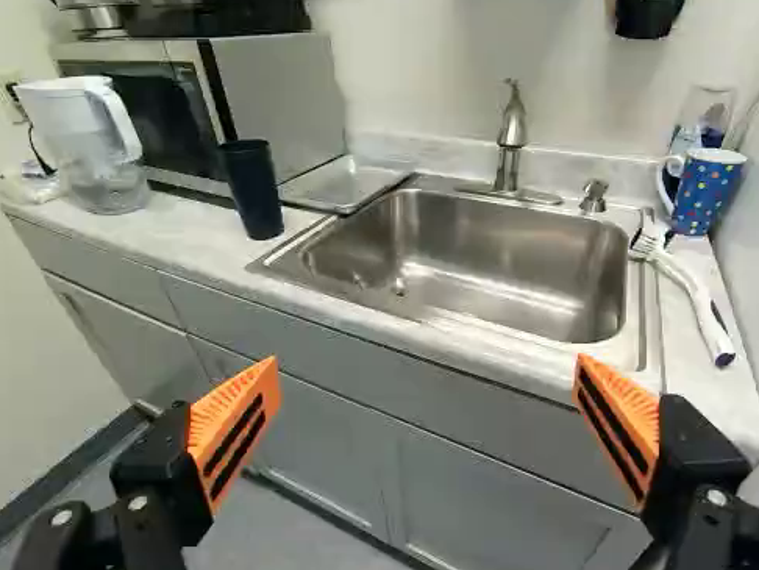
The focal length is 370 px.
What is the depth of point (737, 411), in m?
0.378
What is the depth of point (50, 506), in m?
1.084
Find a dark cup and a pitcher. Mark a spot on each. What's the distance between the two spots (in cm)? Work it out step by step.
Dark cup: at (253, 188), depth ~ 63.0 cm
Pitcher: at (94, 149), depth ~ 71.2 cm
Offset across the image ~ 36.7 cm
Depth offset = 71.2 - 63.0 = 8.2 cm
Distance = sqrt(offset across the image**2 + depth offset**2) = sqrt(36.7**2 + 8.2**2) = 37.6 cm
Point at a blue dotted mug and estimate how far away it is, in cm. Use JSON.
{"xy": [711, 188], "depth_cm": 62.0}
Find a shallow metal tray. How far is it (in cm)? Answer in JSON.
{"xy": [320, 192], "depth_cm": 87.3}
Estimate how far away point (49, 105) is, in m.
0.654
